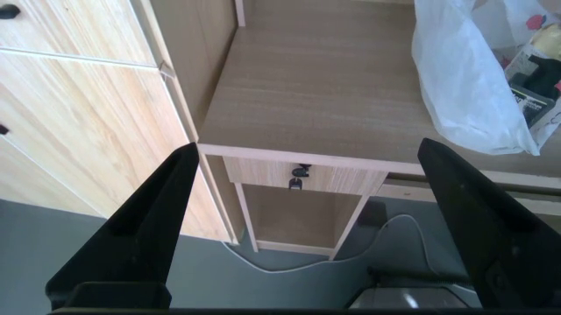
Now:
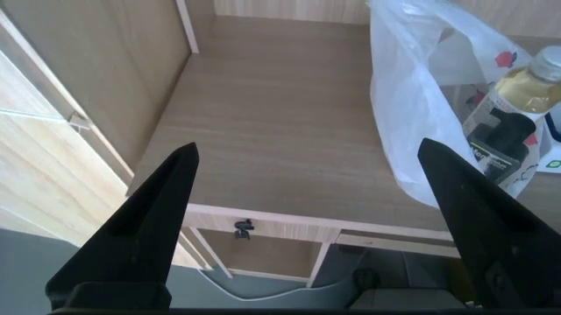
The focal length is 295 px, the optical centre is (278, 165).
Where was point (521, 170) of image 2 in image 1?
[552, 113]
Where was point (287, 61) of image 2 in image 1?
[326, 34]
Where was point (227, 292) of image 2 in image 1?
[252, 265]
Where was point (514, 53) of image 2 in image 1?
[544, 16]
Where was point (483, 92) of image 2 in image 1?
[510, 56]
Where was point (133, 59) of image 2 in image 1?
[201, 22]
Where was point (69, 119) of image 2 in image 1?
[160, 67]
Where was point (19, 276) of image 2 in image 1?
[54, 251]
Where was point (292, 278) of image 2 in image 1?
[316, 250]
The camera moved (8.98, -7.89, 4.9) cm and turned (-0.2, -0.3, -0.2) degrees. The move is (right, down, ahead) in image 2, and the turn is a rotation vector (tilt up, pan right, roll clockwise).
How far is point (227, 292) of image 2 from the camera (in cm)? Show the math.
In image 1: (252, 265)
Lens distortion: small
With the camera's turn undone = (252, 265) rotated by (0.2, 0.3, 0.2) degrees = (253, 264)
Parallax in y = 264 - 292 = -28 px
Pixels from centre = 264 - 165 = 99 px
Depth = (focal length × move down - pixels from centre × move ahead) / parallax = (295 × (-7.89) - 99 × 4.9) / (-28) = (-2327.55 - 485.1) / (-28) = -2812.65 / (-28) = 100.5 cm
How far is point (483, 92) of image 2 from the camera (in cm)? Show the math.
In image 1: (510, 56)
Lens distortion: small
With the camera's turn undone = (510, 56) rotated by (0.2, 0.3, 0.2) degrees = (513, 55)
Parallax in y = 55 - 92 = -37 px
Pixels from centre = 55 - 165 = -110 px
Depth = (focal length × move down - pixels from centre × move ahead) / parallax = (295 × (-7.89) - (-110) × 4.9) / (-37) = (-2327.55 - (-539)) / (-37) = -1788.55 / (-37) = 48.3 cm
